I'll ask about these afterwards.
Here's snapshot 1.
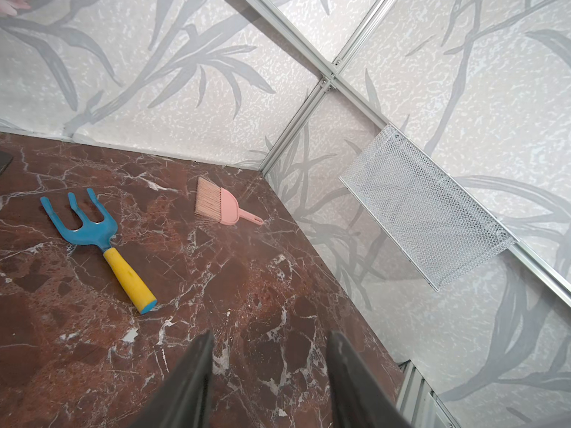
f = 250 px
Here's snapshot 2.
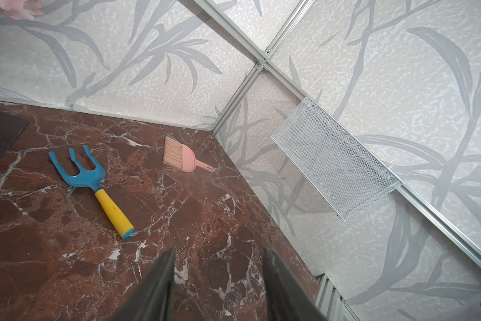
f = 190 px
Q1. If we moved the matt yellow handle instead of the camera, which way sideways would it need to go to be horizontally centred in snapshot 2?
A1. right

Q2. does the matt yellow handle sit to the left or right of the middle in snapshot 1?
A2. left

